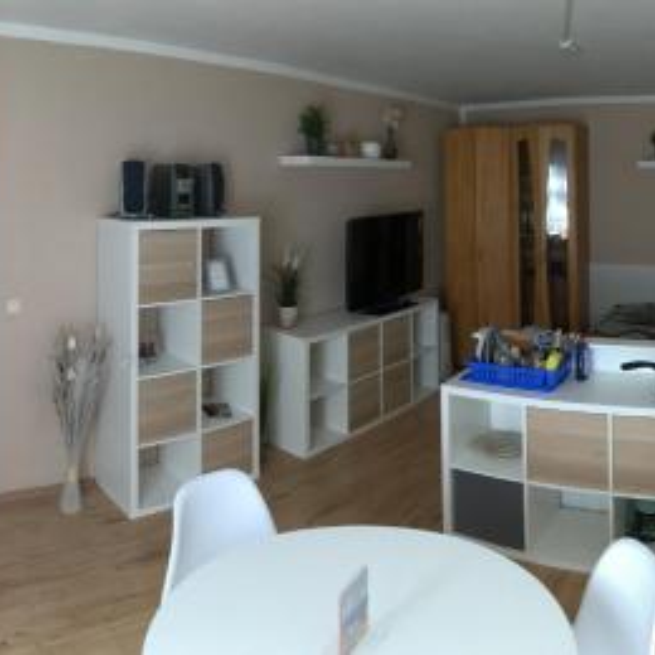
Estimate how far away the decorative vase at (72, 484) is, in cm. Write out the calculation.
Endpoints: (73, 462), (70, 514)
Actual size ≈ 24.9 cm
Size in the image = √((73 - 70)² + (514 - 462)²) = 52 px
Focal length ≈ 980 px
Distance from the camera = focal length × actual size / size in the image = 980 × 24.9 / 52 = 469.3 cm
